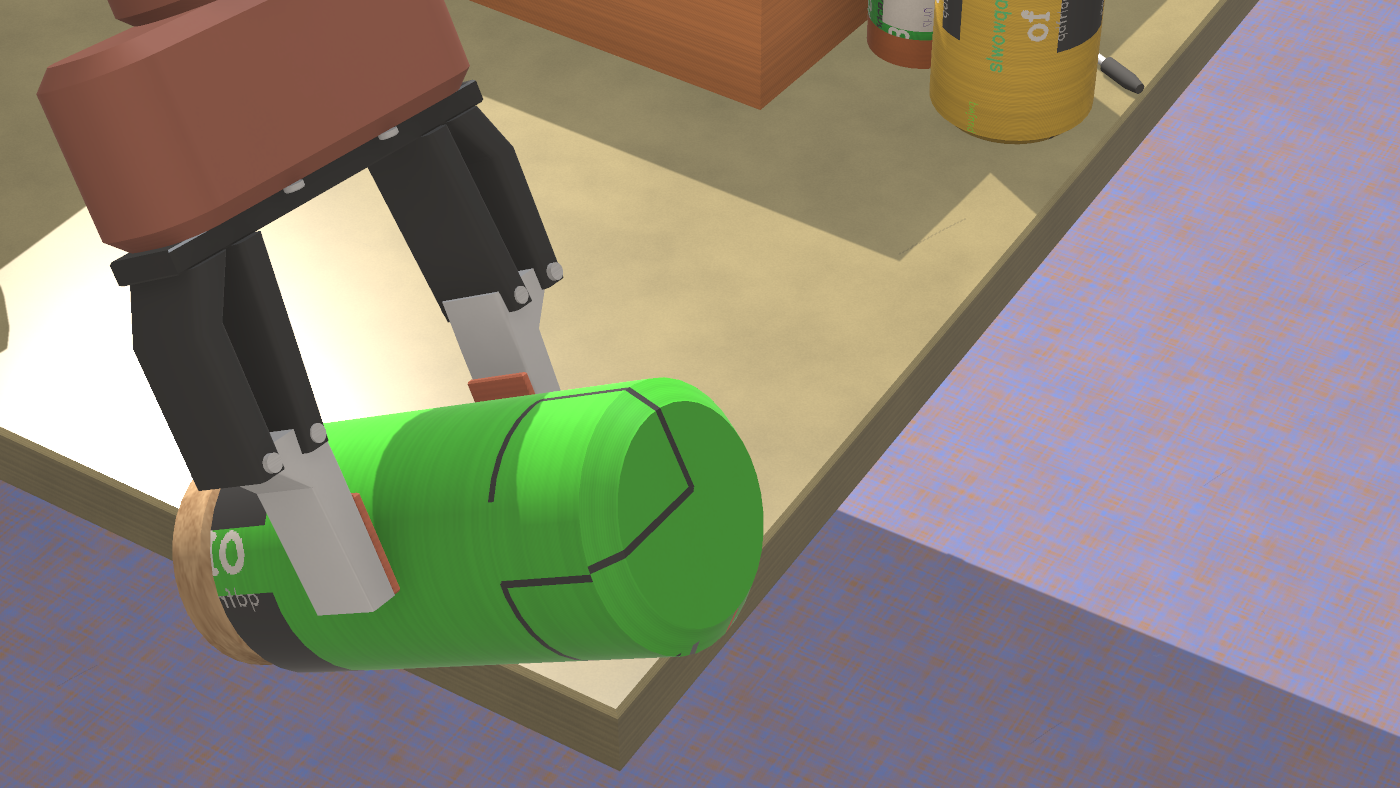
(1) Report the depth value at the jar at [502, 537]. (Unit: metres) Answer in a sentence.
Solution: From the viewpoint of this photo, the jar at [502, 537] is 0.557 m away.
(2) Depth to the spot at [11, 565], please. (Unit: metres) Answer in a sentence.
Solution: From the lens, the spot at [11, 565] is about 1.912 m away.
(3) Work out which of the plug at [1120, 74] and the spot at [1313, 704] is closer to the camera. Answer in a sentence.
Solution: Checking the plug at [1120, 74] against the spot at [1313, 704], the one with less depth is the plug at [1120, 74].
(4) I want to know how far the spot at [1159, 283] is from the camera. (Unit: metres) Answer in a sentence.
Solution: The camera depth at the spot at [1159, 283] is 2.167 m.
